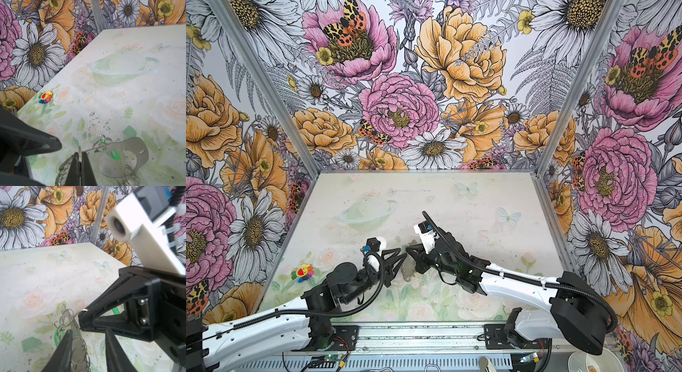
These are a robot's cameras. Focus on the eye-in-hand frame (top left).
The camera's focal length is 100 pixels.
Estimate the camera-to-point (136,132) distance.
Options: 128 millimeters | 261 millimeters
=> 261 millimeters
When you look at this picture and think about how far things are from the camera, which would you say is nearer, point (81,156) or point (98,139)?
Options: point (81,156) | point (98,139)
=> point (81,156)
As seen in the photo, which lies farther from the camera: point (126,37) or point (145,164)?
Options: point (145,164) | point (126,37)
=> point (126,37)
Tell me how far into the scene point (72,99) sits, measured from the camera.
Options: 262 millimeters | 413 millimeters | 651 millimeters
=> 413 millimeters
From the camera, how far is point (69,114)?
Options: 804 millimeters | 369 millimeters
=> 369 millimeters
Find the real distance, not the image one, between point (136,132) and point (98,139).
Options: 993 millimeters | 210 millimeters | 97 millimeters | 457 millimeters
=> 97 millimeters
